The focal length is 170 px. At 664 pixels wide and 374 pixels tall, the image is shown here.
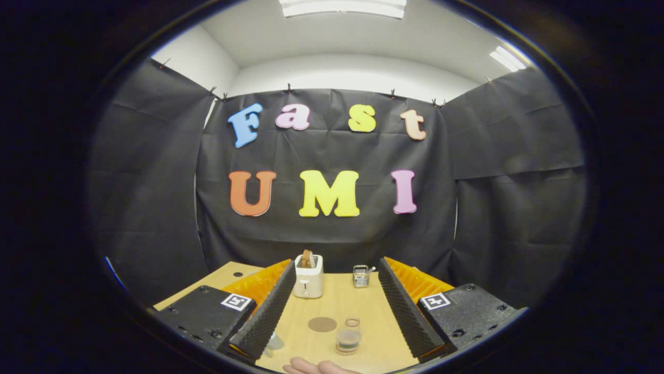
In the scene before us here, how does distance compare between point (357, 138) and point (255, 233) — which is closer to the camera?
point (255, 233)

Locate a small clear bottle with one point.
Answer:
(348, 337)

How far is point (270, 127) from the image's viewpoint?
103.7cm

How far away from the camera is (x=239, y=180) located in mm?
972

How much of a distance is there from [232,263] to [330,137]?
1106 mm

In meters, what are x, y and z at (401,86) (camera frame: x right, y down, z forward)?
(0.605, -1.037, 1.179)

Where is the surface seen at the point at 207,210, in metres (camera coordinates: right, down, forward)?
(-0.822, 0.168, 0.903)

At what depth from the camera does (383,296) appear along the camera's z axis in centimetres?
55.5

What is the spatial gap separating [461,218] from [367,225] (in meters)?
0.686

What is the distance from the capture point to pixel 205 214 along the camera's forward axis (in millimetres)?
914

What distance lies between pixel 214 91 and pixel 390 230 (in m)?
1.876

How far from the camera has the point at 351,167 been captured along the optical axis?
39.99 inches

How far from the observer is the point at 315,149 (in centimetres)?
102.2

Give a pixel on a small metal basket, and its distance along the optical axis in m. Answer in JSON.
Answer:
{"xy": [361, 276], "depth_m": 0.668}

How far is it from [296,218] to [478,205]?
3.762 ft

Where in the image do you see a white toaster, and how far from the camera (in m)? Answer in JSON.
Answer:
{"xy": [309, 279], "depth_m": 0.549}

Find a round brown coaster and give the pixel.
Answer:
[323,324]

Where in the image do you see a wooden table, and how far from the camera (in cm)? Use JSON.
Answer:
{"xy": [373, 313], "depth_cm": 43.7}

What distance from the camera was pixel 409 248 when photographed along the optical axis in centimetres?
93.9

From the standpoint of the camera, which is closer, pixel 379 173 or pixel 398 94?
pixel 379 173

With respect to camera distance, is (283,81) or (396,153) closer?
(396,153)

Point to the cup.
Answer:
(275, 342)

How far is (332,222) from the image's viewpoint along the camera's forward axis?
37.17 inches
